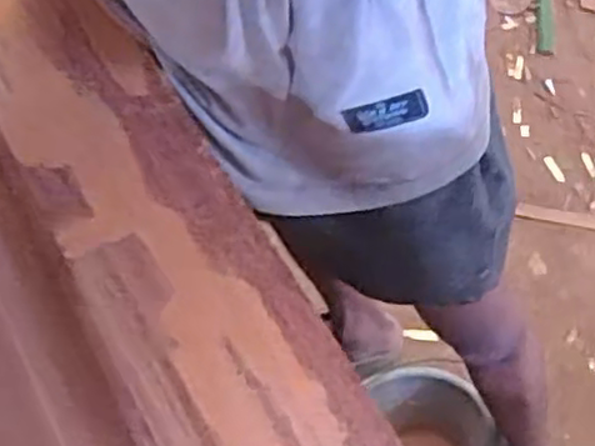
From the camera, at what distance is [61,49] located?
1.879ft

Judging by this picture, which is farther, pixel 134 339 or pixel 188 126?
pixel 188 126

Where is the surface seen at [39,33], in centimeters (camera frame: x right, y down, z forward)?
(-17.2, -13.2, 58.3)

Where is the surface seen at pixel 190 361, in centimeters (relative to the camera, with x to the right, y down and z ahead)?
(-5.3, 7.2, 46.4)

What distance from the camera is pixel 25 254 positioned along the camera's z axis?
20.21 inches

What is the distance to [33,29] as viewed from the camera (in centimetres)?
58.6

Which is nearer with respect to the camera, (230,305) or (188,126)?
(230,305)

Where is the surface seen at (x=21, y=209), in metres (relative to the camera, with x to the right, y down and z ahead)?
(-0.159, -0.012, 0.528)

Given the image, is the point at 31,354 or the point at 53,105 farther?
the point at 53,105

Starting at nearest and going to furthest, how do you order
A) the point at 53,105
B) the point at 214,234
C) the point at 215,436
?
the point at 215,436 → the point at 214,234 → the point at 53,105

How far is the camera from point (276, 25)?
488mm

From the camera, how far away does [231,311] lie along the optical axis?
47.3 centimetres

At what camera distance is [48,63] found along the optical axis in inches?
22.36

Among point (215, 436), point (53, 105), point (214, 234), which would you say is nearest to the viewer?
point (215, 436)

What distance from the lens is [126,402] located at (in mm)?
465

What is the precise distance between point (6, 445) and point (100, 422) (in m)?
0.044

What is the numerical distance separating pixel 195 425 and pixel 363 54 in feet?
0.738

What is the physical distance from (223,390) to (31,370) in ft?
0.342

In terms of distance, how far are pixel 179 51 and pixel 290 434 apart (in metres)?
0.239

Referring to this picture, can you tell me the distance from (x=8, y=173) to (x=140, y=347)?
151 mm

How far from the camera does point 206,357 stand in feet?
1.523

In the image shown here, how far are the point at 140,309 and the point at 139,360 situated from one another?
2.8 cm

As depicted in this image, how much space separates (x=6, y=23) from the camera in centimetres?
58.9
